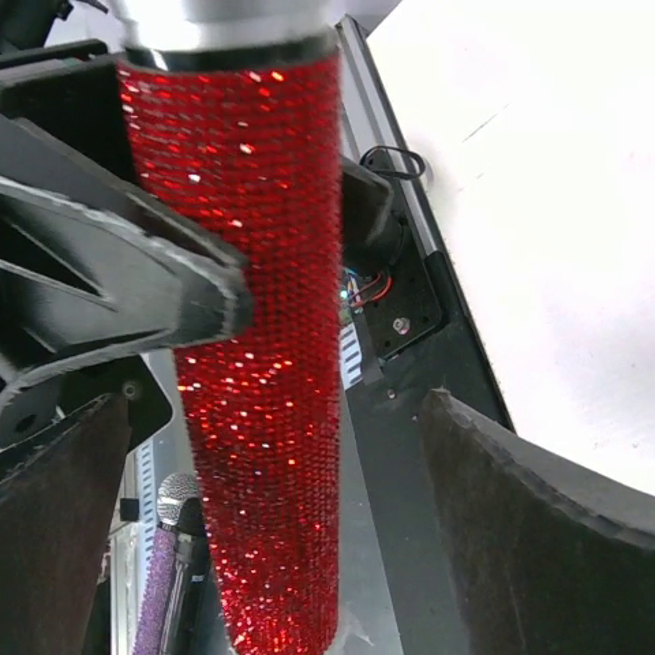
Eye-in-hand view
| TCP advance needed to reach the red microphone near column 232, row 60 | 1.0 cm |
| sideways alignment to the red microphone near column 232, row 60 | left 0.6 cm |
